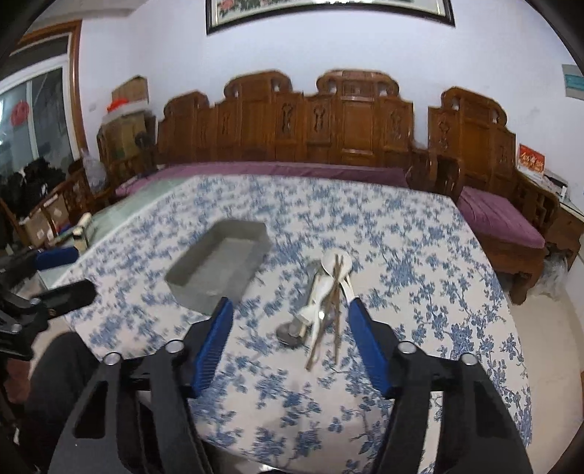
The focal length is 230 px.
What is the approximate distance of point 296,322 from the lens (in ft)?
1.01

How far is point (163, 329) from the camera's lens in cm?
30.0

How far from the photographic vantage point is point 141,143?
1521 mm

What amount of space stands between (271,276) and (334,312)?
133mm

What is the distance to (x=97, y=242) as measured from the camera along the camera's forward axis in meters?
0.55

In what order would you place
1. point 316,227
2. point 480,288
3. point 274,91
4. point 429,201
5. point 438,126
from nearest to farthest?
point 480,288 → point 316,227 → point 429,201 → point 438,126 → point 274,91

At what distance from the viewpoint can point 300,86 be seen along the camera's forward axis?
1285mm

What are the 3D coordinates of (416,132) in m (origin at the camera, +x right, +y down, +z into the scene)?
(0.798, -0.679, 1.188)

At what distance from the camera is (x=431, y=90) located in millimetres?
1004

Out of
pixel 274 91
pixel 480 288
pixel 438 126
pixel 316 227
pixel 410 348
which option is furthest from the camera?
pixel 274 91

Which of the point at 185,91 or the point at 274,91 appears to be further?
the point at 185,91

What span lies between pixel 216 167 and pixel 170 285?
53.22 inches

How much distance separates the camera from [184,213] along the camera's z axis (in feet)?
2.11

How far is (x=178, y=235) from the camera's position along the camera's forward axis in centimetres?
54.0

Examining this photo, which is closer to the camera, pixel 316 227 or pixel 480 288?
pixel 480 288

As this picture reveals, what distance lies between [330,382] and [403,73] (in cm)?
158.1

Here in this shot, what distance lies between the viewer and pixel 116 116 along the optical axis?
1358mm

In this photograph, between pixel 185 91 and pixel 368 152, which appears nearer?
pixel 368 152

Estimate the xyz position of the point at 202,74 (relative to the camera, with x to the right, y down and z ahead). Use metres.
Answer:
(-0.728, -1.345, 1.402)

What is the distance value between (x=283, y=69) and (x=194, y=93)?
0.79 metres

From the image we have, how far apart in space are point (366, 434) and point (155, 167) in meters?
2.26

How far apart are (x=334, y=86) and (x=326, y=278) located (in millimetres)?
1351

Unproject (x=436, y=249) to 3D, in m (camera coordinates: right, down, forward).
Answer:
(0.325, 0.025, 0.437)
